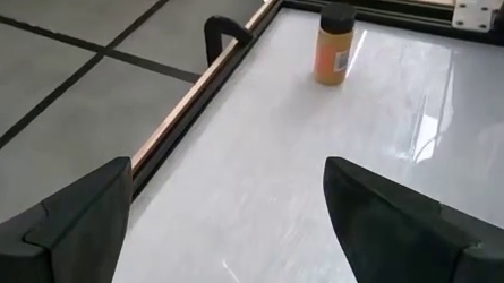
Input: What left/right and up/down correction puts the orange jar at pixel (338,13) dead ahead of the jaws?
(A) left: 17cm and up: 1cm
(B) right: 17cm and up: 1cm
Output: B
Input: How far should the end effector advance along its axis to be level with the orange jar?
(A) 159cm
(B) 41cm
(C) 81cm
(D) 21cm
Output: B
